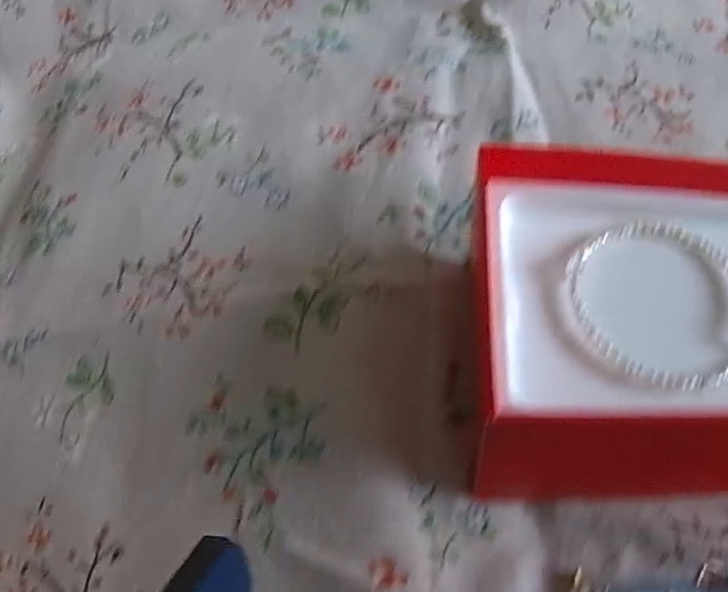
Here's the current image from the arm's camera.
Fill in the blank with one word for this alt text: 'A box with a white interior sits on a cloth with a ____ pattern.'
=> Floral
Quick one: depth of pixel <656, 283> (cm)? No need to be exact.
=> Approx. 19 centimetres
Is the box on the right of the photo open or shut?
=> The box is open.
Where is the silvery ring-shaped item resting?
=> in the red box
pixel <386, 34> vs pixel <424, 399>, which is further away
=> Pixel <386, 34>
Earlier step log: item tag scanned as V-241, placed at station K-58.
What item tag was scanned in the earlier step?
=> The item tag scanned was V-241.
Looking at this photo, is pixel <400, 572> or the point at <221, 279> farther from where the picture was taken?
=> The point at <221, 279>
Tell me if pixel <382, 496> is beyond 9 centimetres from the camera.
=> Yes
